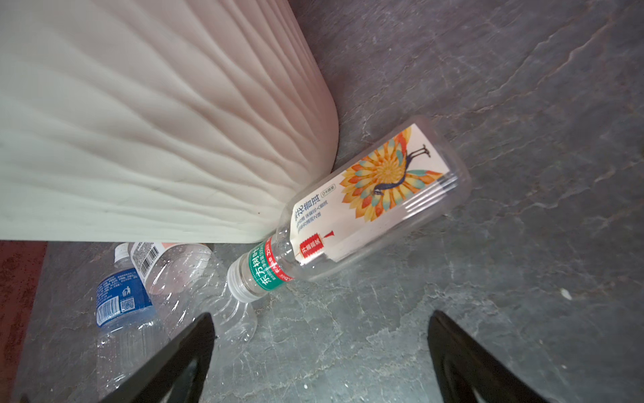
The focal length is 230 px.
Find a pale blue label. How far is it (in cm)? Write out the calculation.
Location: (121, 296)
Edges: (109, 276), (124, 313)
Size in the image = √((124 − 109)² + (313 − 276)²) = 40 px
Physical size ≈ 4.6 cm
Depth = focal length × physical size ÷ size in the image = 230 × 4.6 ÷ 40 = 26.4 cm
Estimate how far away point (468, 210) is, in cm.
17.7
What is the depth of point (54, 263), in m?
0.474
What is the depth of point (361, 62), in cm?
25.4
